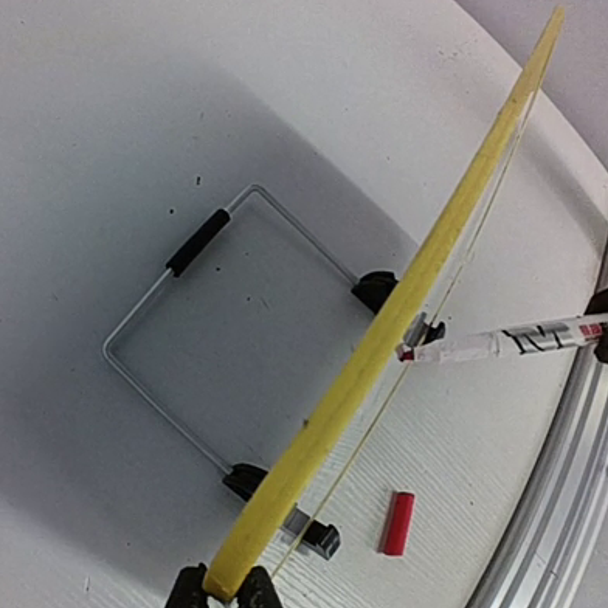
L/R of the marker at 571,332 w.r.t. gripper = Right.
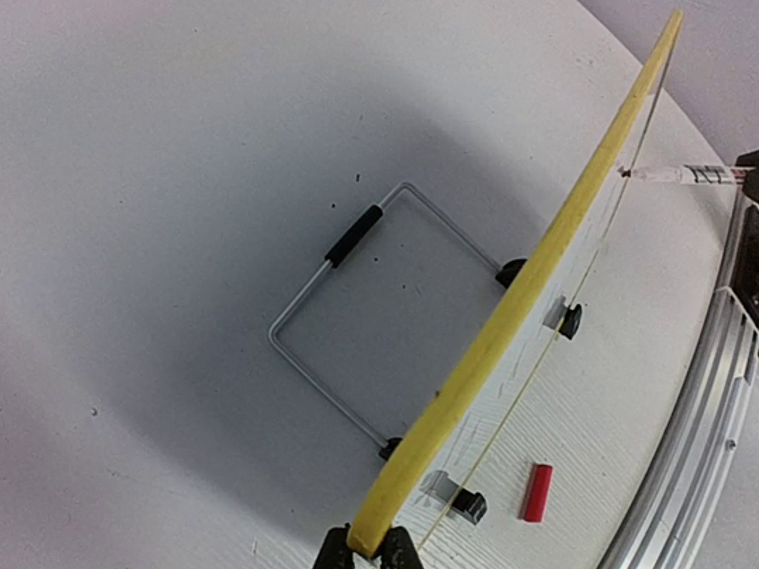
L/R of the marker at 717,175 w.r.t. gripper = Right.
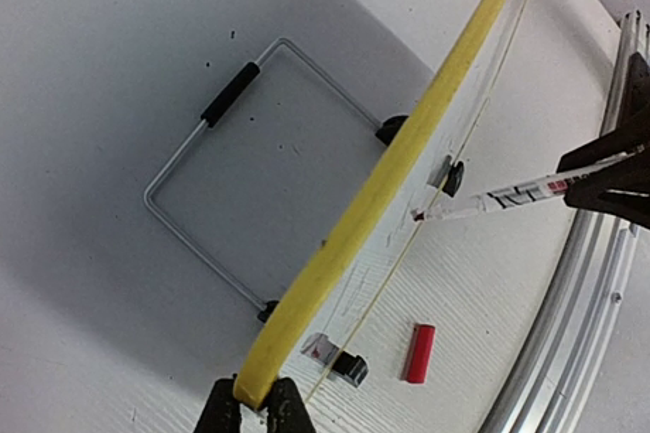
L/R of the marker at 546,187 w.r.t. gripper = Right.
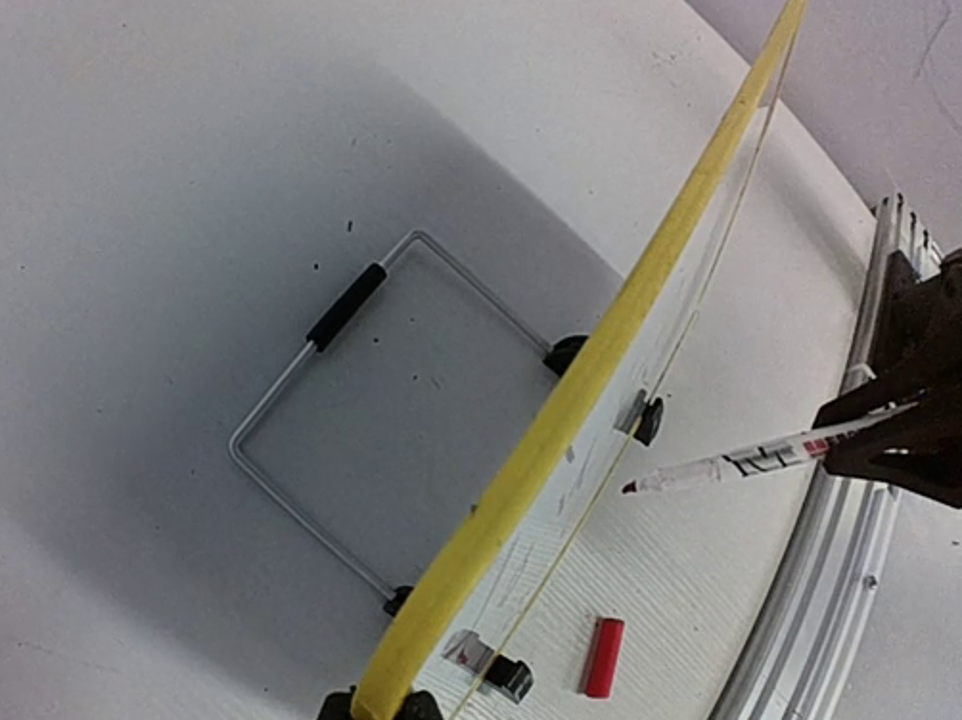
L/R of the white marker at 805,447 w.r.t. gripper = Right.
